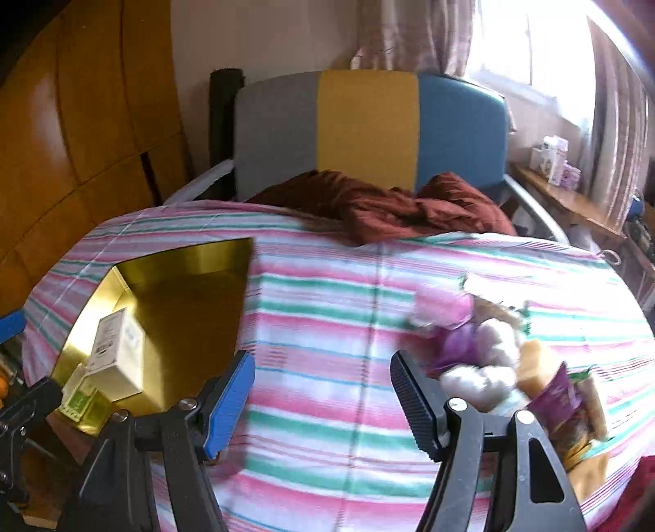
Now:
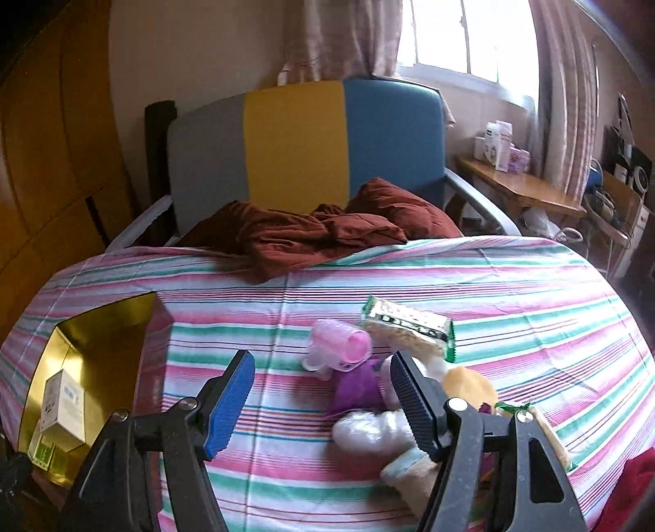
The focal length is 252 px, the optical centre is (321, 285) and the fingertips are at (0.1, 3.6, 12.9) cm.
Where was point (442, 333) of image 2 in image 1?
[519, 310]
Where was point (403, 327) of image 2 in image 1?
[491, 301]
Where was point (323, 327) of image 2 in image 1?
[428, 290]
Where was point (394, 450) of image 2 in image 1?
[493, 400]
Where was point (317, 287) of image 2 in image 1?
[410, 257]
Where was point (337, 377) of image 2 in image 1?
[443, 335]
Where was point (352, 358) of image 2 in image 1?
[458, 318]
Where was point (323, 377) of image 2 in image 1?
[427, 335]
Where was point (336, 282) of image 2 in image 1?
[426, 257]
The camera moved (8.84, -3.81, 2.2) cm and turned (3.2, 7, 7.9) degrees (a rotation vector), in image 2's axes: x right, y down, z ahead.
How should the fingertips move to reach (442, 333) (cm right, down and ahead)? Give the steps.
Match in image 1: (519, 310)
Lens distortion: too large to triangulate
Estimated depth ≈ 24.0 cm
Right of the camera ≈ 12.7 cm
Down from the camera ≈ 5.0 cm
From the fingertips = (right, down, depth) - fingertips = (12.7, 5.0, 24.0) - (0.1, 3.6, 12.9) = (12.6, 1.4, 11.1) cm
Between the fingers? no
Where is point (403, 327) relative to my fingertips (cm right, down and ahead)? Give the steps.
Match in image 1: (491, 301)
Lens distortion: too large to triangulate
Estimated depth ≈ 24.8 cm
Right of the camera ≈ 8.4 cm
Down from the camera ≈ 4.3 cm
From the fingertips = (right, down, depth) - fingertips = (8.4, 4.3, 24.8) - (0.1, 3.6, 12.9) = (8.3, 0.7, 11.9) cm
Between the fingers? no
